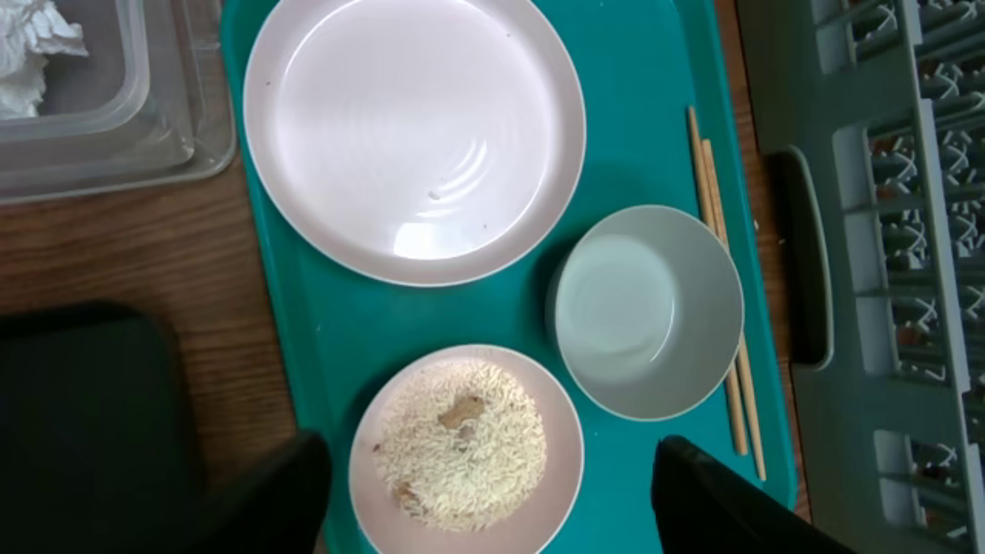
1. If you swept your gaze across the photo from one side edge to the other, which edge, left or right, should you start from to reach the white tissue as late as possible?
Right
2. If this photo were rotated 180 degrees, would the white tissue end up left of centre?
No
